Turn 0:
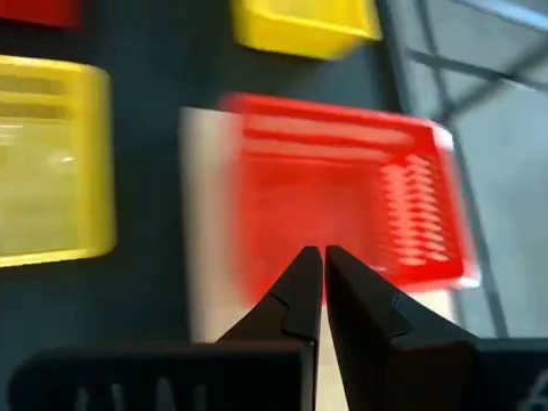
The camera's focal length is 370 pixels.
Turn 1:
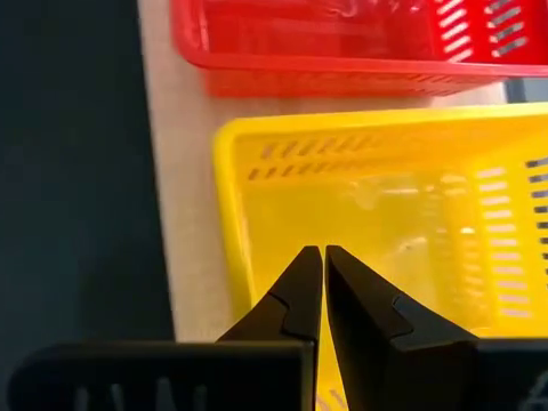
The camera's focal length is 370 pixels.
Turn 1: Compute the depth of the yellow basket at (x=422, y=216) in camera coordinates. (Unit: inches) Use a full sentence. The picture puts the yellow basket at (x=422, y=216) at a depth of 7.8 inches.
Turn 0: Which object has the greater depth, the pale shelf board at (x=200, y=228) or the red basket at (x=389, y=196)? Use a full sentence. Between the pale shelf board at (x=200, y=228) and the red basket at (x=389, y=196), the greater distance from the camera belongs to the red basket.
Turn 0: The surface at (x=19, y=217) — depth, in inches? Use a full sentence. In camera coordinates, the surface at (x=19, y=217) has a depth of 9.4 inches.
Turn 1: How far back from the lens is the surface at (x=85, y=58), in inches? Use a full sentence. The scene depth at the surface at (x=85, y=58) is 7.6 inches.
